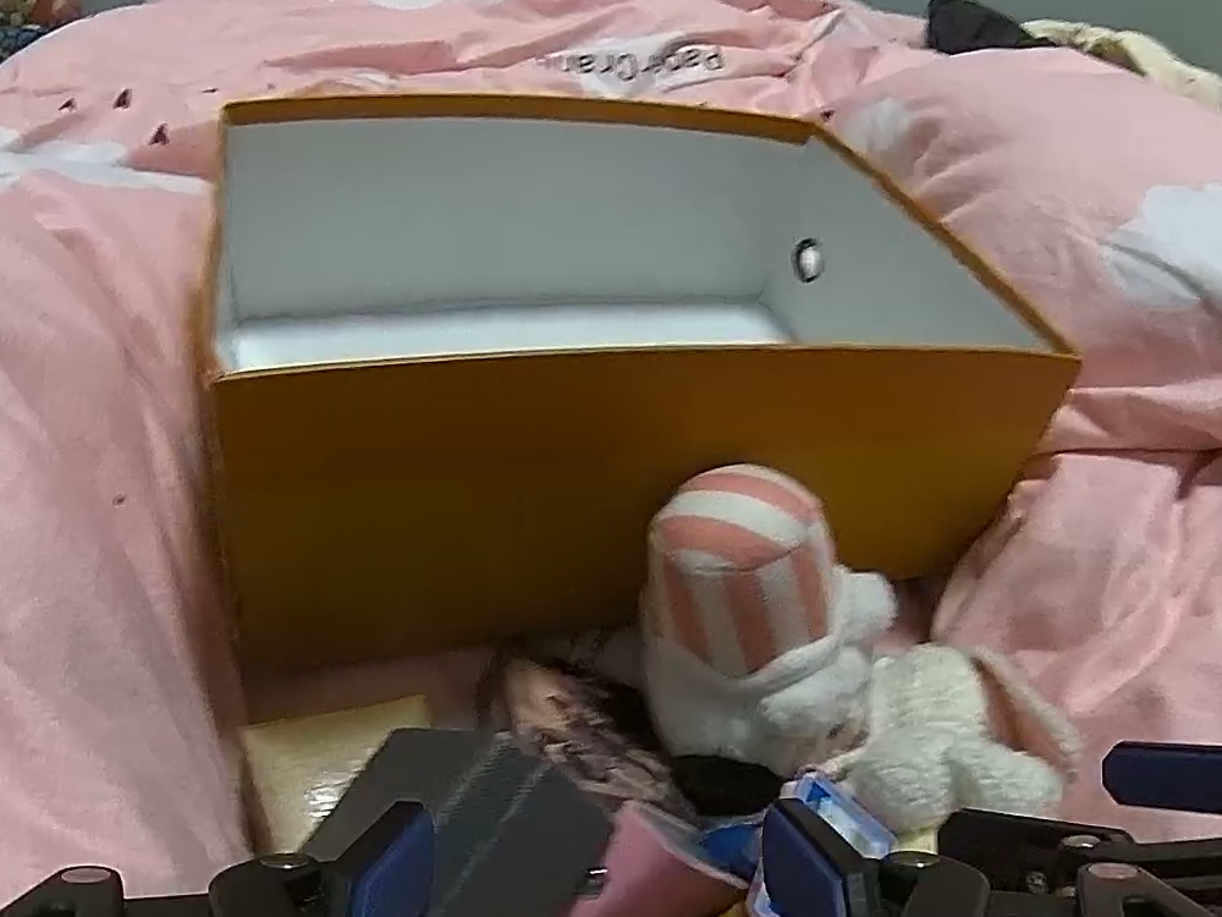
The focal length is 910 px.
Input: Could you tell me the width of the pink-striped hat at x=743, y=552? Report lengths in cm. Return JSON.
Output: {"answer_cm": 5.4}
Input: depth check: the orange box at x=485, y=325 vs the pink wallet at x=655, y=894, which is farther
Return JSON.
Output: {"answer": "orange box"}
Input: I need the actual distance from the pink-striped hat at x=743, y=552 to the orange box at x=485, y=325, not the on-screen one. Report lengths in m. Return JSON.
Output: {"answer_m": 0.231}
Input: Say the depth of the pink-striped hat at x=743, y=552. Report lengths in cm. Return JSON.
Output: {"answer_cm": 25.3}
